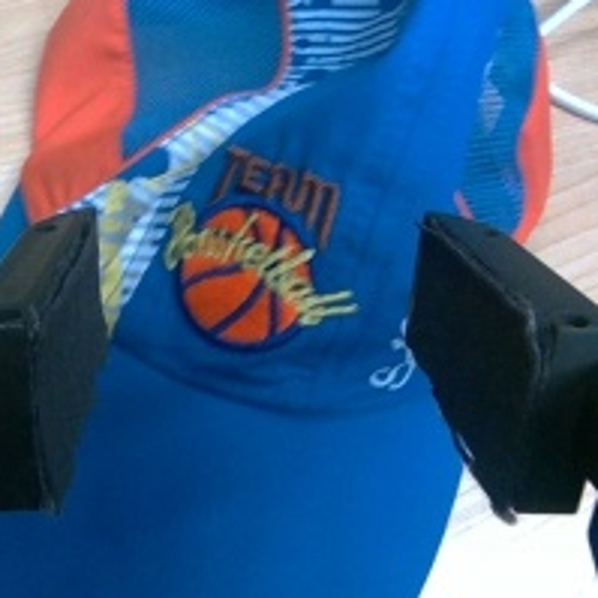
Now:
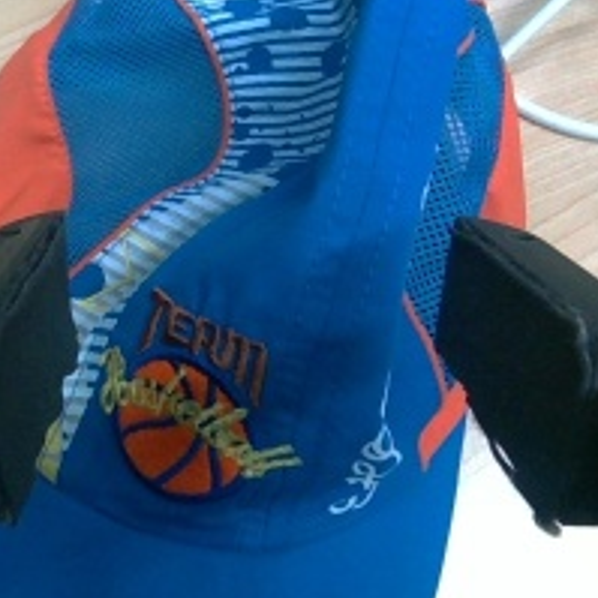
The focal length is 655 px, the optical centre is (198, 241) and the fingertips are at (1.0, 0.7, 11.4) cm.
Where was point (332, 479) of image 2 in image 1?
[380, 340]
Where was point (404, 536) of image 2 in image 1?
[430, 433]
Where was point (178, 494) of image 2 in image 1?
[234, 343]
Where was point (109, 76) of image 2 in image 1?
[181, 0]
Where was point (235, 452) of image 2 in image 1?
[296, 296]
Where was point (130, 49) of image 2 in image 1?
out of view
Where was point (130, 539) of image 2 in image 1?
[182, 395]
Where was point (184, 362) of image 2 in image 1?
[256, 207]
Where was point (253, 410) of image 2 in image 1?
[320, 251]
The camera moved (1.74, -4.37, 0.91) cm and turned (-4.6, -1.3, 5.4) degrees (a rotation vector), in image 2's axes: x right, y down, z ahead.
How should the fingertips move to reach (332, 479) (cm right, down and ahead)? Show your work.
Same point in image 1: (380, 340)
Lens distortion: small
Without the rotation = (380, 340) rotated by (4.6, 1.3, -5.4) degrees = (401, 269)
Parallax in y = 269 - 479 = -210 px
Pixels from centre = 269 - 241 = 28 px
Depth = (focal length * move down - pixels from centre * move ahead) / parallax = (655 * (-4.37) - 28 * 0.91) / (-210) = (-2862.35 - 25.48) / (-210) = -2887.83 / (-210) = 13.8 cm
Right of the camera = (x - centre x) * depth / focal length = (332 - 198) * 13.8 / 655 = 2.8 cm
Down from the camera = (y - centre y) * depth / focal length = (479 - 241) * 13.8 / 655 = 5.0 cm
From the fingertips = (right, down, depth) - fingertips = (2.8, 5.0, 13.8) - (1.0, 0.7, 11.4) = (1.8, 4.3, 2.4) cm
If I closed now, would that point be between the fingertips? no
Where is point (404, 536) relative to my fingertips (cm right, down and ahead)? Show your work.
Same point in image 1: (430, 433)
Lens distortion: small
Without the rotation = (430, 433) rotated by (4.6, 1.3, -5.4) degrees = (457, 356)
Parallax in y = 356 - 536 = -180 px
Pixels from centre = 356 - 241 = 115 px
Depth = (focal length * move down - pixels from centre * move ahead) / parallax = (655 * (-4.37) - 115 * 0.91) / (-180) = (-2862.35 - 104.65) / (-180) = -2967 / (-180) = 16.5 cm
Right of the camera = (x - centre x) * depth / focal length = (404 - 198) * 16.5 / 655 = 5.2 cm
Down from the camera = (y - centre y) * depth / focal length = (536 - 241) * 16.5 / 655 = 7.4 cm
From the fingertips = (right, down, depth) - fingertips = (5.2, 7.4, 16.5) - (1.0, 0.7, 11.4) = (4.2, 6.7, 5.1) cm
If I closed now, would that point be between the fingertips? no
